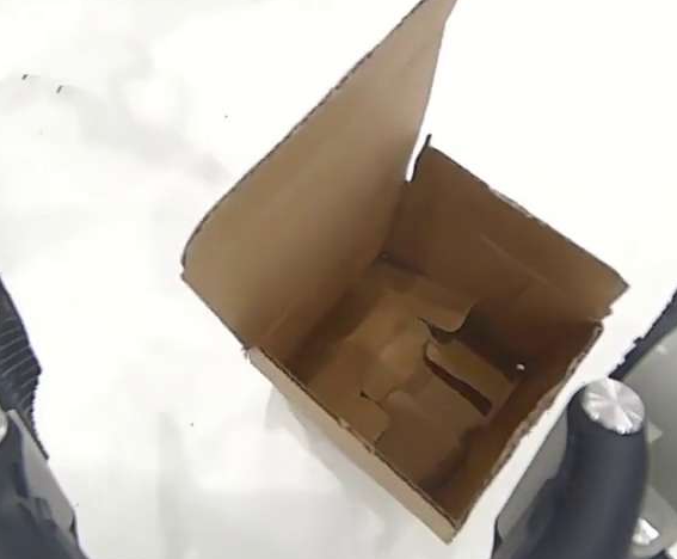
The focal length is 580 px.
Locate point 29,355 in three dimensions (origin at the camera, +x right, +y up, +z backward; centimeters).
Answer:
(-6.0, -1.5, -10.7)

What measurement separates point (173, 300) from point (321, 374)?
0.08 meters

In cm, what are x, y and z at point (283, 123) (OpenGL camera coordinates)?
(-3.3, 8.2, -29.9)

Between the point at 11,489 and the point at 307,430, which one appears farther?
the point at 307,430

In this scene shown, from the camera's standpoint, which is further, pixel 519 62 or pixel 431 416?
pixel 519 62

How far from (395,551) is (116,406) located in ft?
0.45

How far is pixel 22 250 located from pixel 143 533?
5.83 inches

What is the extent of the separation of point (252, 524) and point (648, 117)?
0.28 m

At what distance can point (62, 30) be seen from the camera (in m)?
0.32

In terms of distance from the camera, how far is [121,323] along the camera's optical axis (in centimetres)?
26.8

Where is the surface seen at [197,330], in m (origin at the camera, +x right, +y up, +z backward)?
(-0.069, -0.024, -0.268)

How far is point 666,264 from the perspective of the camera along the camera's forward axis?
0.28m

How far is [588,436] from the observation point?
0.08 m

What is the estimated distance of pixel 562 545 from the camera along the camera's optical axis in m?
0.07

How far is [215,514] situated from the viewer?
246 millimetres

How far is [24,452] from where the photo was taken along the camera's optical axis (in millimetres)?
82

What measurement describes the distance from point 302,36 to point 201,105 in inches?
2.80

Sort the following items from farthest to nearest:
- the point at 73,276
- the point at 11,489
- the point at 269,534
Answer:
the point at 73,276
the point at 269,534
the point at 11,489

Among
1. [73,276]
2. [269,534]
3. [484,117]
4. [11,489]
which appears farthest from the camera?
[484,117]

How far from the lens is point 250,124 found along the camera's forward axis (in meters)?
0.30

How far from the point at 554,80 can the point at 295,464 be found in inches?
9.42

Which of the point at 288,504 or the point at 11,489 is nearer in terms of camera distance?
the point at 11,489

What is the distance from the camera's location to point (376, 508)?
0.810 feet
